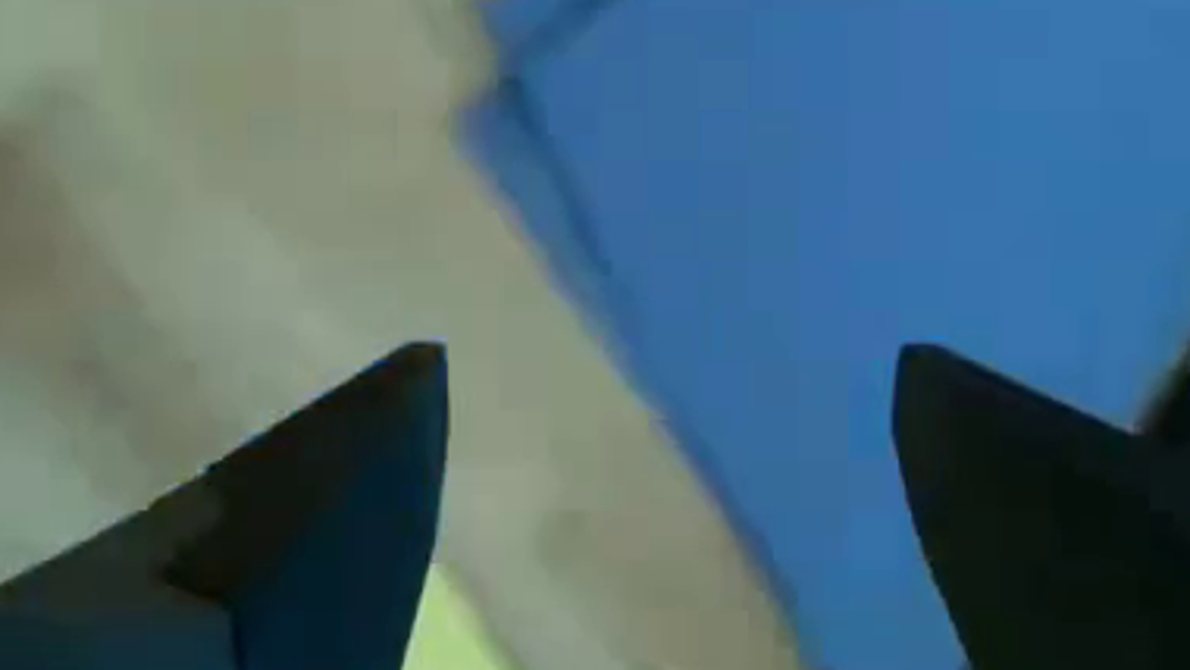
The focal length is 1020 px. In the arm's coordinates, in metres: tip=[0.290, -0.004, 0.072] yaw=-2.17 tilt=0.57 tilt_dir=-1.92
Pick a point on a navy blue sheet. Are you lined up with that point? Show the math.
Navy blue sheet: pixel (906, 101)
Spot straight below the gripper: (398, 232)
Error right in the image ~ 0.136 m
Error up in the image ~ 0.015 m
Image right, in the arm's axes = (cos(yaw), sin(yaw)) = (cos(-2.17), sin(-2.17)) = (-0.564, -0.826)
Image up, in the arm's axes = (-sin(yaw), cos(yaw)) = (0.826, -0.564)
Move = error right * image right + error up * image up = 0.136 * (-0.564, -0.826) + 0.015 * (0.826, -0.564) = (-0.064, -0.121) m
Target = tip + move = (0.290, -0.004) + (-0.064, -0.121) = (0.226, -0.125) m
Distance to move = sqrt((-0.064)**2 + (-0.121)**2) = 0.137 m
Lined up (within 0.02 m)? 0.137 >= 0.02, so no
